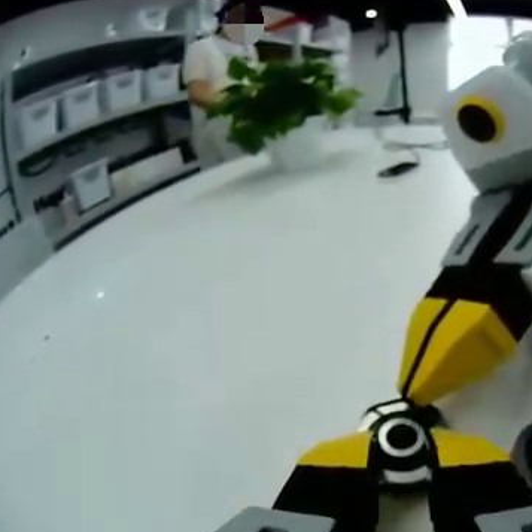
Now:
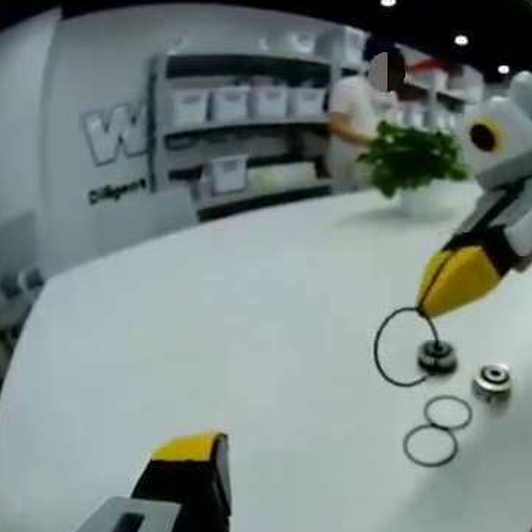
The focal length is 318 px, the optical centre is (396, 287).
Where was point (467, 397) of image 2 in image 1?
hidden
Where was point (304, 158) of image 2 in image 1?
[169, 145]
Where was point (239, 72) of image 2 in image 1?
[90, 71]
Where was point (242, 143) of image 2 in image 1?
[101, 147]
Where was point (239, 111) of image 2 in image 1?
[91, 110]
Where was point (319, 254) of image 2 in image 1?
[166, 253]
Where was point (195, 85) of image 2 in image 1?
[44, 97]
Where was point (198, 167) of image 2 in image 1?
[61, 188]
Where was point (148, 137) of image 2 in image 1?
[6, 172]
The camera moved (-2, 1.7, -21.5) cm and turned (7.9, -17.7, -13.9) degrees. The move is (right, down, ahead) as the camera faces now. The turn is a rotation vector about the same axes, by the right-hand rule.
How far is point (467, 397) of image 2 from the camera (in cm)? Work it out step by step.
In image 1: hidden, so can't triangulate
Depth by eye ≈ 28.8 cm
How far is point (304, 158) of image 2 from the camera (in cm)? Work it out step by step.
In image 1: (169, 145)
Lens distortion: too large to triangulate
Depth by eye ≈ 286.0 cm
